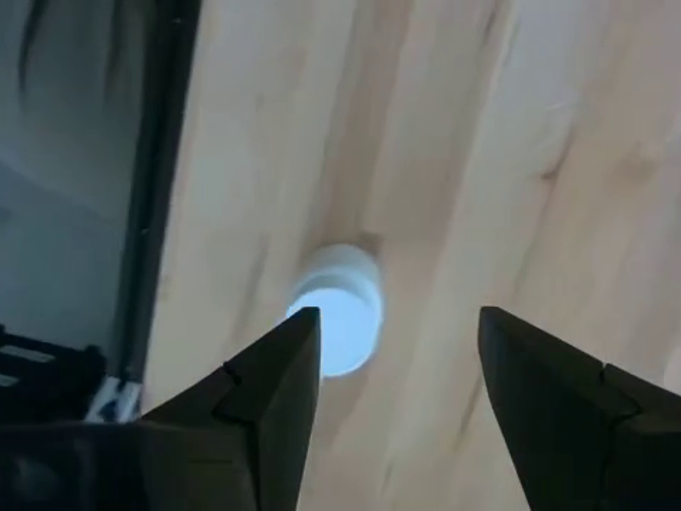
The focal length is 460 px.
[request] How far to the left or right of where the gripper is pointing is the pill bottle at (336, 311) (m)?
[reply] Close to 0.022 m to the left.
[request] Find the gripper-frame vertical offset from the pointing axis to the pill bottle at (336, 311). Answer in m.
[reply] The gripper should go 0.023 m down.
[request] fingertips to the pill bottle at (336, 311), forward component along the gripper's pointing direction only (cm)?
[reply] 5.5 cm along the approach axis.
